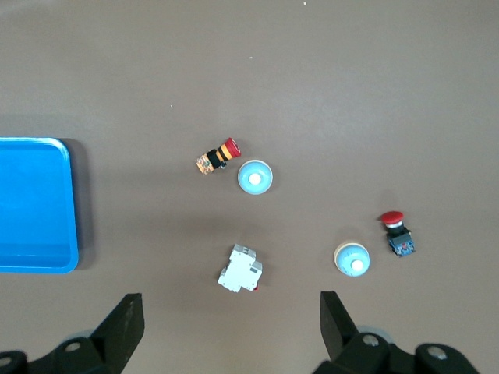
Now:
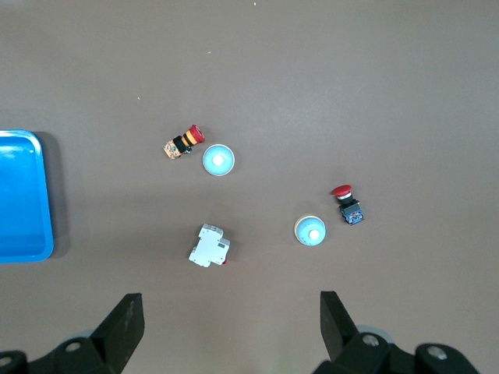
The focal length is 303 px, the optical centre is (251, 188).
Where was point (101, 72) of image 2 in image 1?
[133, 76]
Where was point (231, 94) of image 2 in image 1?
[273, 105]
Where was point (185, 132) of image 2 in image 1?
[221, 146]
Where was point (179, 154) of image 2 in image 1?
[213, 169]
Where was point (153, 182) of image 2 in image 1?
[183, 197]
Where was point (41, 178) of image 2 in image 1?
[68, 189]
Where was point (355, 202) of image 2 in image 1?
[406, 231]
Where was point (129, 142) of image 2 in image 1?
[159, 153]
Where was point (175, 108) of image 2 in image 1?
[210, 118]
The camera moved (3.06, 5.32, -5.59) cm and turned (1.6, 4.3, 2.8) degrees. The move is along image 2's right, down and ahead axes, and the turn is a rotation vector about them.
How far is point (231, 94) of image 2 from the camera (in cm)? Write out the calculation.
Match in image 1: (273, 105)
Lens distortion: small
Corrected for the turn = (273, 105) rotated by (-1.6, -4.3, -2.8) degrees = (246, 114)
Shift in y = 114 - 94 = 20 px
Pixels from centre = 114 - 188 = -74 px
Depth = (focal length * move down - pixels from centre * move ahead) / shift = (303 * 5.32 - (-74) * (-5.59)) / 20 = (1611.96 - 413.66) / 20 = 1198.3 / 20 = 59.9 cm
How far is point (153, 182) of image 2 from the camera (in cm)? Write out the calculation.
Match in image 1: (183, 197)
Lens distortion: small
Corrected for the turn = (183, 197) rotated by (-1.6, -4.3, -2.8) degrees = (159, 210)
Shift in y = 210 - 182 = 28 px
Pixels from centre = 210 - 188 = 22 px
Depth = (focal length * move down - pixels from centre * move ahead) / shift = (303 * 5.32 - 22 * (-5.59)) / 28 = (1611.96 - (-122.98)) / 28 = 1734.94 / 28 = 62.0 cm
